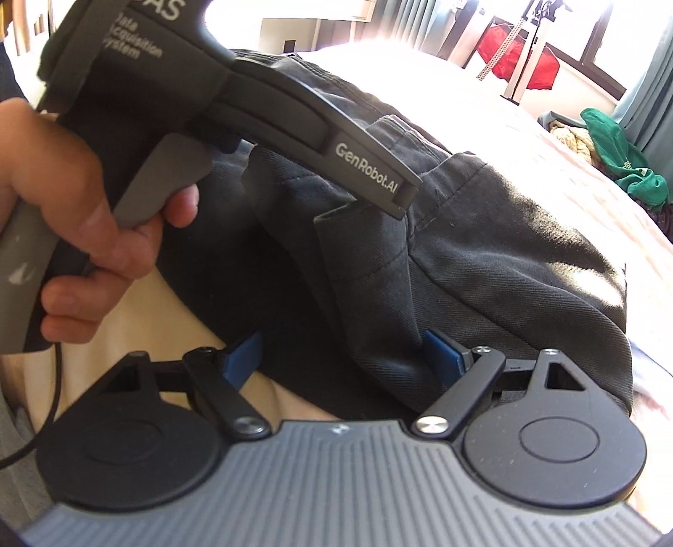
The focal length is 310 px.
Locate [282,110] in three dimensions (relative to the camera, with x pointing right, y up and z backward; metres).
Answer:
(-0.018, 0.045, -0.084)

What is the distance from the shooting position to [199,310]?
169mm

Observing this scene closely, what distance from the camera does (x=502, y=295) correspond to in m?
0.187

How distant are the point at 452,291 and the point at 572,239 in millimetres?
140

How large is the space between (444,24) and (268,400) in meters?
1.988

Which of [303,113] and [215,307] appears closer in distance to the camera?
[303,113]

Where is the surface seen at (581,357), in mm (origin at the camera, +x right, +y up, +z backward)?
(165, -66, -164)

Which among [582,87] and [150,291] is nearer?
[150,291]

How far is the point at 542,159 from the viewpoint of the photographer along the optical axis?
44.4 centimetres

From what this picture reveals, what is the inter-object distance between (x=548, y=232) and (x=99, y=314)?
0.998 feet

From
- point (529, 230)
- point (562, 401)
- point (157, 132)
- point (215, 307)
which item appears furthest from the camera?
point (529, 230)

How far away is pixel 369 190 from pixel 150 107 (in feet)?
0.259

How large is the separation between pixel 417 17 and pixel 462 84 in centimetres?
134.7

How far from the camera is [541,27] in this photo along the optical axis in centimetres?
73.4

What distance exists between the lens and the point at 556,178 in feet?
1.368

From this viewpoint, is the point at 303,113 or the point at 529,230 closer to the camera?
the point at 303,113

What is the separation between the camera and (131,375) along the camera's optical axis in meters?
0.071

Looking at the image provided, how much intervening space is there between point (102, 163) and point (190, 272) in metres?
0.110

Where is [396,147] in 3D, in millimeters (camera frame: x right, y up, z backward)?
(45, 96, -249)

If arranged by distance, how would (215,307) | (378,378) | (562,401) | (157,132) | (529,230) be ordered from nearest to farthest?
(562,401)
(157,132)
(378,378)
(215,307)
(529,230)

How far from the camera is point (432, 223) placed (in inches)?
8.78

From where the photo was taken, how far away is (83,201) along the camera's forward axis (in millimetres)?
66

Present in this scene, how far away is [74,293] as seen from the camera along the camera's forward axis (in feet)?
0.277
